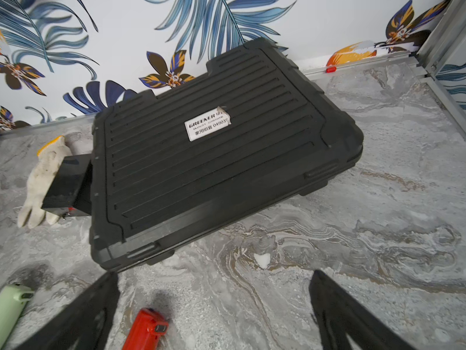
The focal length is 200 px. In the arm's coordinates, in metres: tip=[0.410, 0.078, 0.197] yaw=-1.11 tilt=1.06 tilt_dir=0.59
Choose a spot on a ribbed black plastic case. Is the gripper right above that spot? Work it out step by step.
Ribbed black plastic case: pixel (217, 181)
Going straight down, the gripper lands at: (246, 299)
Error right in the image ~ -0.022 m
Error up in the image ~ 0.114 m
Image right, in the arm's axes = (cos(yaw), sin(yaw)) = (cos(-1.11), sin(-1.11)) = (0.445, -0.896)
Image up, in the arm's axes = (-sin(yaw), cos(yaw)) = (0.896, 0.445)
Move = error right * image right + error up * image up = -0.022 * (0.445, -0.896) + 0.114 * (0.896, 0.445) = (0.092, 0.070) m
Goal = tip + move = (0.410, 0.078) + (0.092, 0.070) = (0.502, 0.148) m
Distance to move = sqrt(0.092**2 + 0.070**2) = 0.116 m
Lined up (within 0.02 m)? 0.116 >= 0.02, so no
